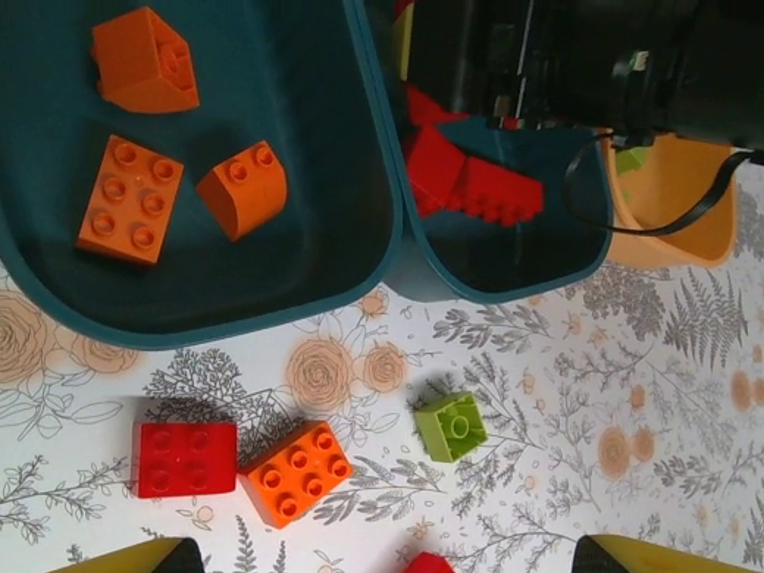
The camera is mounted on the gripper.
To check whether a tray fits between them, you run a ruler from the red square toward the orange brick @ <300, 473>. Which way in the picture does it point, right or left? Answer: right
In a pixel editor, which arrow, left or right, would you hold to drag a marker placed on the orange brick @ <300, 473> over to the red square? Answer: left
